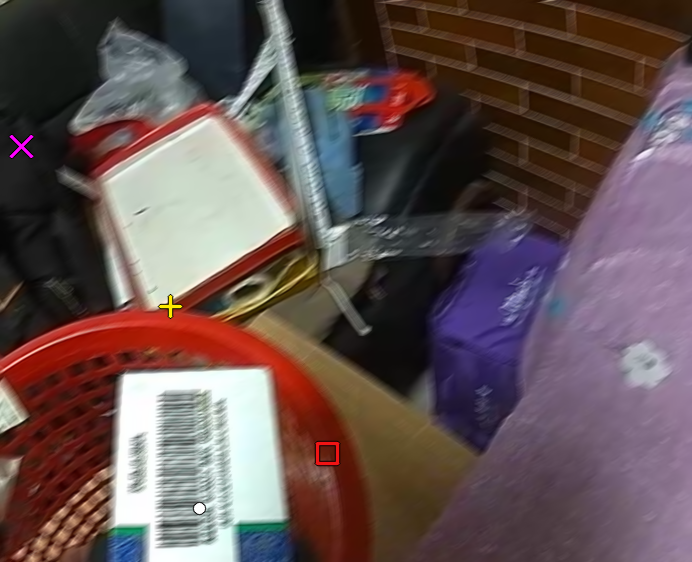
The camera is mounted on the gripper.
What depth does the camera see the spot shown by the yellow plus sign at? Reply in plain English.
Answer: Somewhere near 613 millimetres.
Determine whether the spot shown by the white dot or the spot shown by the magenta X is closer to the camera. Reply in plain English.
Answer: the spot shown by the white dot
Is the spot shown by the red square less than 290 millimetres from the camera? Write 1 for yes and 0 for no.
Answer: 1
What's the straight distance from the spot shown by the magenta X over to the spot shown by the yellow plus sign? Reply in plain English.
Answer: I get 289 millimetres.
